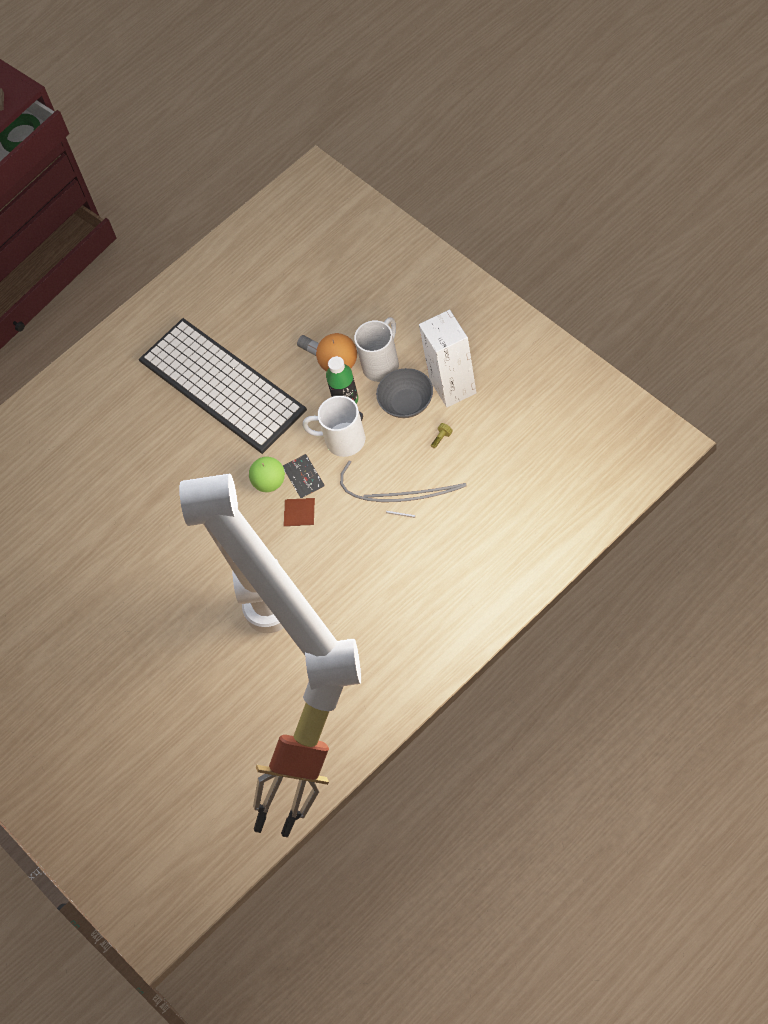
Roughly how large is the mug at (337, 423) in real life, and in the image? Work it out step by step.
Actual size ≈ 11.3 cm
Opposite edges: (320, 406), (361, 447)
Size in pixels = √((361 - 320)² + (447 - 406)²) = 58 px
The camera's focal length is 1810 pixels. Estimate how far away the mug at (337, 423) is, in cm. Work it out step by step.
Distance from the camera = focal length × actual size / size in pixels = 1810 × 11.3 / 58 = 352.6 cm
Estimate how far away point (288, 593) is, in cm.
286.6
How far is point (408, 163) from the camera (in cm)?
491.8
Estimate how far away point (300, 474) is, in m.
3.527
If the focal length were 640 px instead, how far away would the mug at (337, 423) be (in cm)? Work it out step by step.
Distance from the camera = focal length × actual size / size in pixels = 640 × 11.3 / 58 = 124.7 cm
